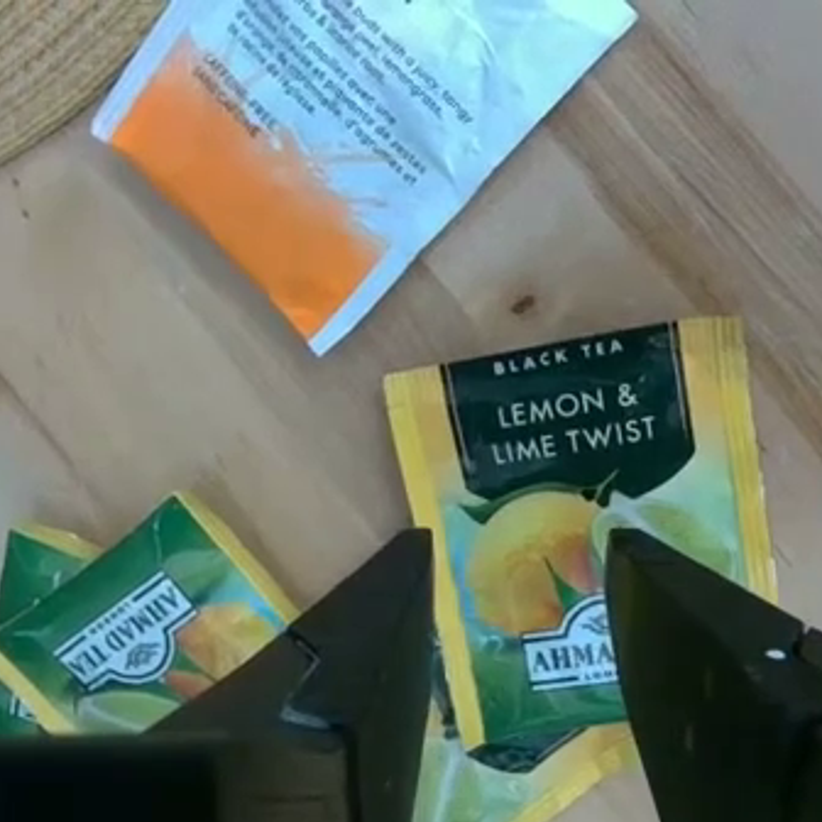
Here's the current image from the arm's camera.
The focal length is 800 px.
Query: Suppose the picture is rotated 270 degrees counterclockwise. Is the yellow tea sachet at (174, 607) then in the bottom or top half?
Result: top
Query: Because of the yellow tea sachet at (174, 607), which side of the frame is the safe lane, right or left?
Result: right
